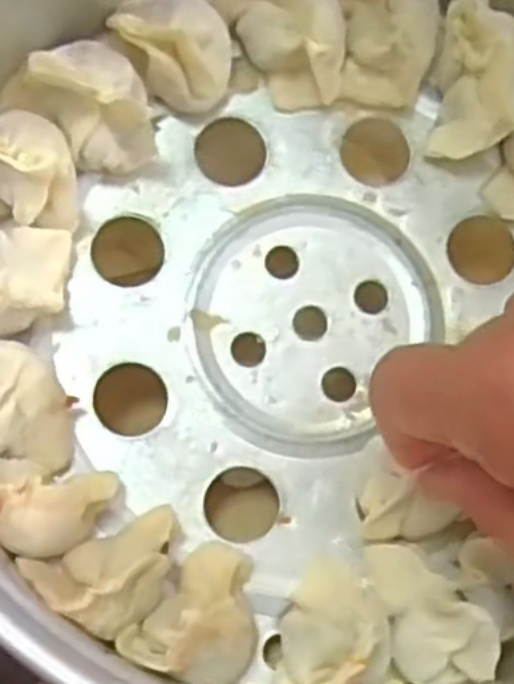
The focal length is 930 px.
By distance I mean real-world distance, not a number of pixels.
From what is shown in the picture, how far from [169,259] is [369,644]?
142 millimetres

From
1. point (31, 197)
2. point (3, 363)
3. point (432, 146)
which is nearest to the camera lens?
point (3, 363)

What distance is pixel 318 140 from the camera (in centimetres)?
33.2

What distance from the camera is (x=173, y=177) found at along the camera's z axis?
0.325 m

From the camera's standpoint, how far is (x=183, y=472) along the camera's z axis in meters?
0.300

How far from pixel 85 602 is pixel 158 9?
189 mm

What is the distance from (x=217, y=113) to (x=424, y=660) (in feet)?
0.636

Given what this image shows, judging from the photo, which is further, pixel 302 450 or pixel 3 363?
pixel 302 450

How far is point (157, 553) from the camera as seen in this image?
0.269 meters

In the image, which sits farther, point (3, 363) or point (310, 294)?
point (310, 294)

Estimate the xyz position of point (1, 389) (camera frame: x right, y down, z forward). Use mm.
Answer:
(-76, 14, 273)

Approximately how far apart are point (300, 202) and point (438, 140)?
0.052 m

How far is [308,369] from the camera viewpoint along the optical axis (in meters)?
0.313

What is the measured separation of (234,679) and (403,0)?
22.8 centimetres

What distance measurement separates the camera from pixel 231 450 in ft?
0.994

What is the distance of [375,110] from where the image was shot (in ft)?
1.096

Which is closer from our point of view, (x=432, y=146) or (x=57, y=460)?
(x=57, y=460)

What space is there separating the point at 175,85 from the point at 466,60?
0.315ft

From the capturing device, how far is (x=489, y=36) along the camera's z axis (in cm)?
31.6

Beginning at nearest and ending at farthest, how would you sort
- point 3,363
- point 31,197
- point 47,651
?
point 47,651, point 3,363, point 31,197

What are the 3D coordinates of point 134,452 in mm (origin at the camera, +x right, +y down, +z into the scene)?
(-40, 36, 300)

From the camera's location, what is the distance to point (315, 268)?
1.056ft

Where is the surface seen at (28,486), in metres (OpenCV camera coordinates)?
(-0.066, 0.042, 0.263)
